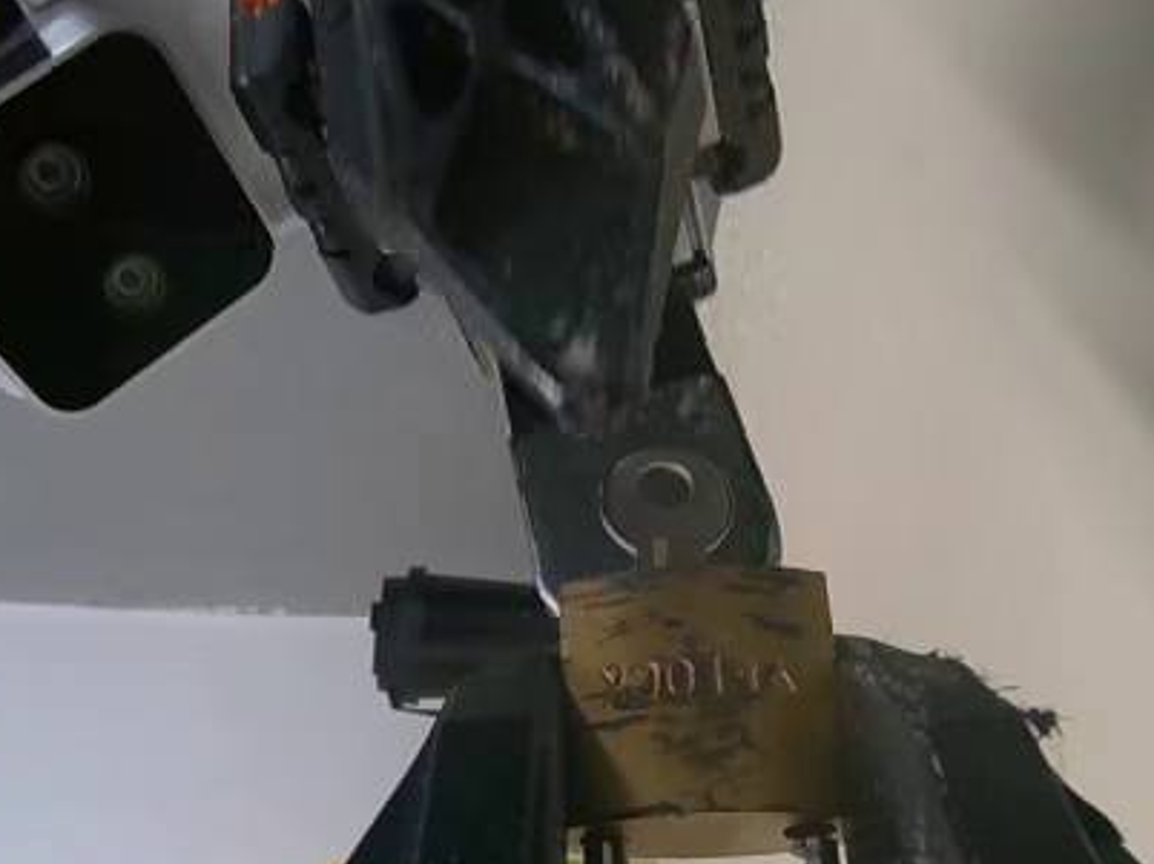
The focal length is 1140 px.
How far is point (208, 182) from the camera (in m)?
0.168
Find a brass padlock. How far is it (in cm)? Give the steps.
Position in the image: (701, 678)
Endpoints: (580, 718), (835, 703)
Size in the image = √((835 - 580)² + (718 - 703)²) = 255 px
Actual size ≈ 2.1 cm
Depth = focal length · actual size / size in the image = 1140 · 2.1 / 255 = 9.4 cm
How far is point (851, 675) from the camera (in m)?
0.093
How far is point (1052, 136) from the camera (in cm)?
28.1
